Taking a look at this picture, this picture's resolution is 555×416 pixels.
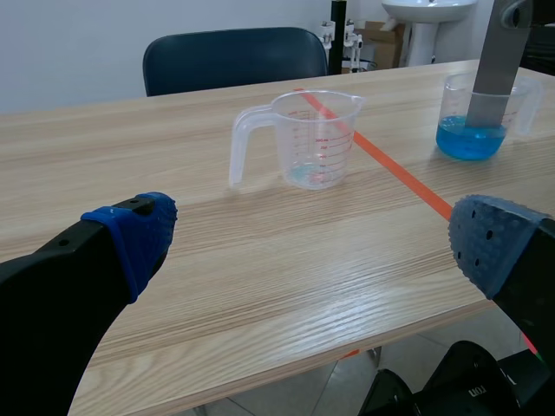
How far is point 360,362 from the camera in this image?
38.21 inches

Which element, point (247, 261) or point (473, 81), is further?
point (473, 81)

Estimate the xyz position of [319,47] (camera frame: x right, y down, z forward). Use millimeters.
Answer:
(95, -406, 823)

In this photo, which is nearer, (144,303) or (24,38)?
(144,303)

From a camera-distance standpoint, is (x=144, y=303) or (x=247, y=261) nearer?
(x=144, y=303)

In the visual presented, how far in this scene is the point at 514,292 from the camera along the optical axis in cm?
8.8

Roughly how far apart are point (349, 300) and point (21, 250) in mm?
291

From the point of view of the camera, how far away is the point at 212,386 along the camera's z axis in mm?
202

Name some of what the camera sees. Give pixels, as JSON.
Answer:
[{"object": "beaker", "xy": [473, 129]}]

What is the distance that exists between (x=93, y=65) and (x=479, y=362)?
197.7 cm

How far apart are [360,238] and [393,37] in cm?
252.0

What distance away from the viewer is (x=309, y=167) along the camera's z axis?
1.173 ft

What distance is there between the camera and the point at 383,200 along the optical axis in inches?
14.16

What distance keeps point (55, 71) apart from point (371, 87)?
5.407ft

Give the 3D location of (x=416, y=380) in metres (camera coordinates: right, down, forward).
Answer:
(0.369, 0.451, 0.917)

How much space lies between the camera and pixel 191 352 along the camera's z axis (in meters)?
0.22

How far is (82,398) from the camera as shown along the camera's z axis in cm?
19.8

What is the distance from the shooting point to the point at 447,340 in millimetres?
1002
